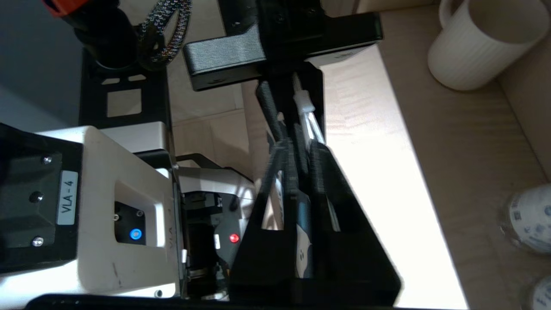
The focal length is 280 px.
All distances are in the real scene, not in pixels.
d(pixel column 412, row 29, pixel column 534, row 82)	17.4 centimetres
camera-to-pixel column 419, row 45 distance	41.3 centimetres
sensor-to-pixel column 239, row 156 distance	117.7 centimetres
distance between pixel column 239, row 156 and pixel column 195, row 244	43.2 centimetres
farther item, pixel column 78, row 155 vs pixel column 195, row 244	pixel column 195, row 244
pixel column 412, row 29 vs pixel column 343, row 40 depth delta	27.4 centimetres
